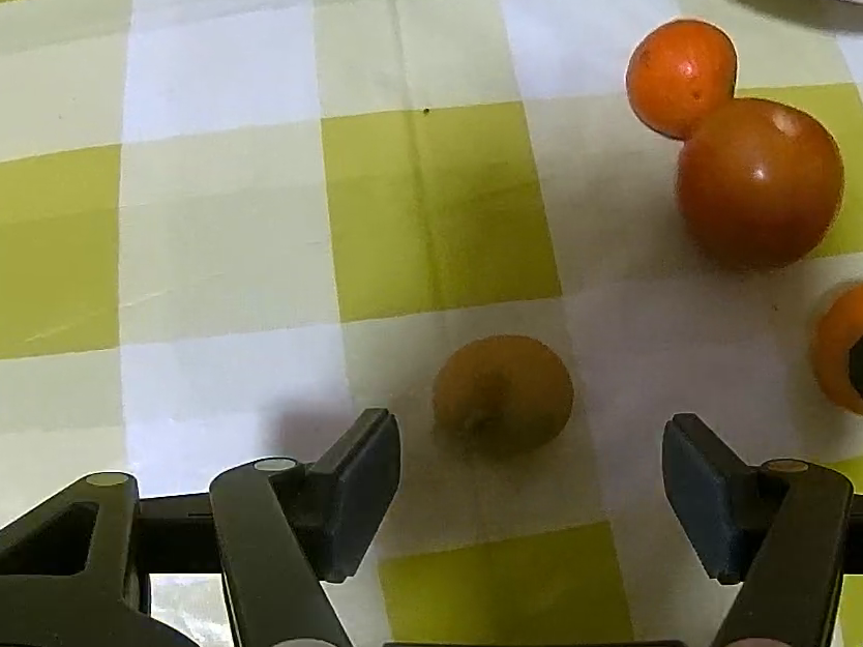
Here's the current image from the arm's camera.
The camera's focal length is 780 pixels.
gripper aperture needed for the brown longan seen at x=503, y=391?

0.033 meters

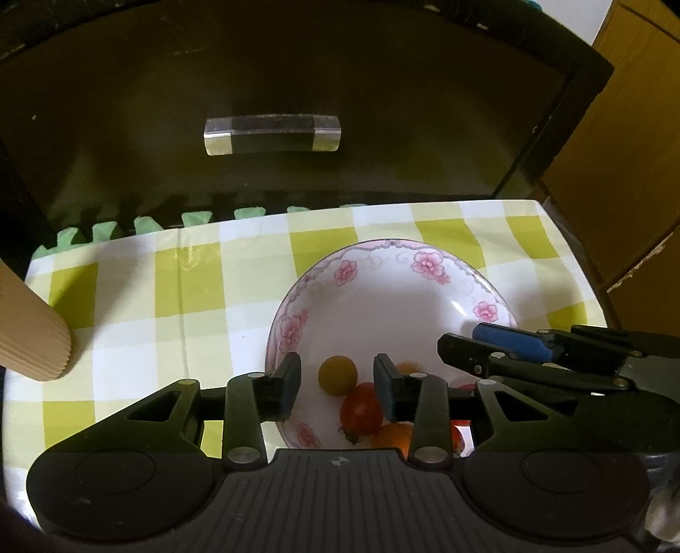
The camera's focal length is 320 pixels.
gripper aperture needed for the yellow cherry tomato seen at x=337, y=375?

0.026 meters

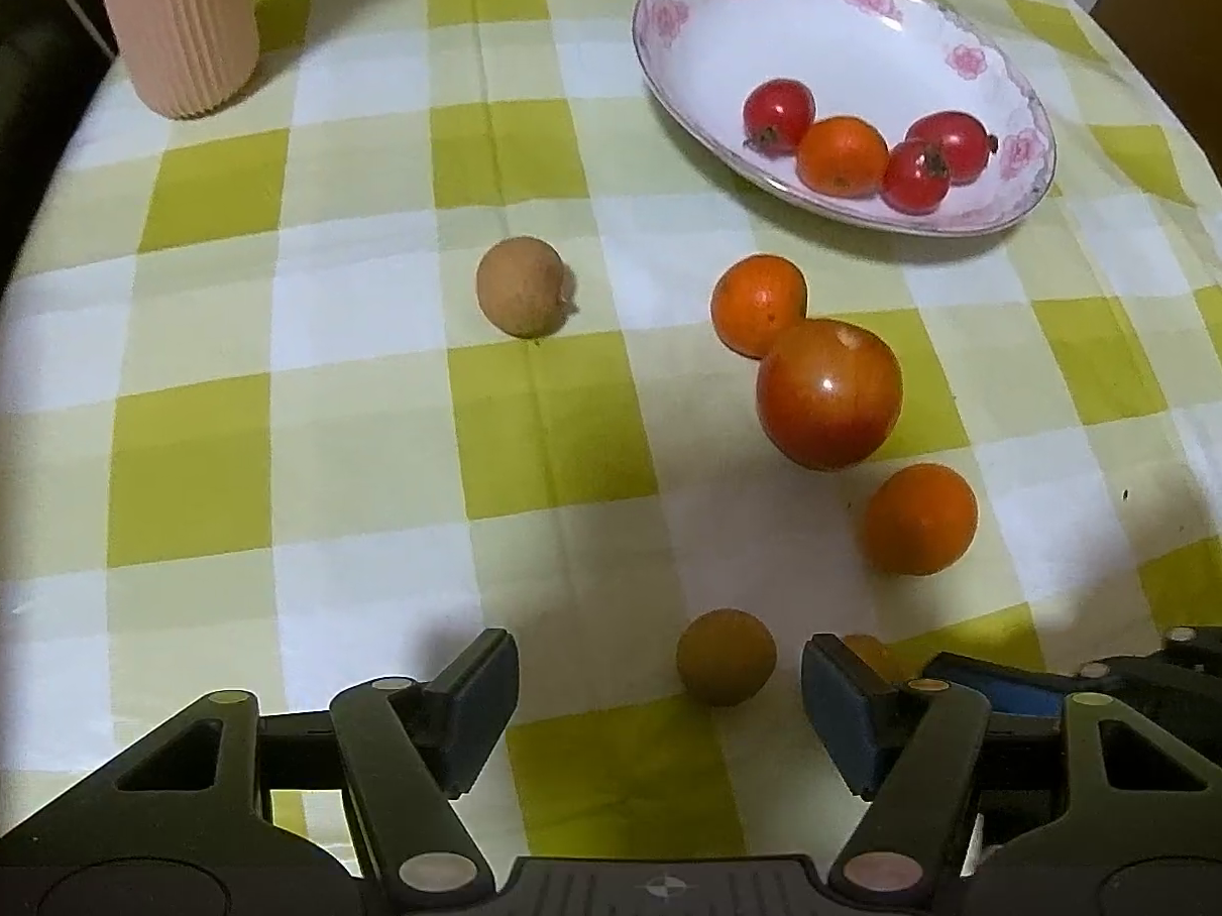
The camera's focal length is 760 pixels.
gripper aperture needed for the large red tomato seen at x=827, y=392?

0.043 meters

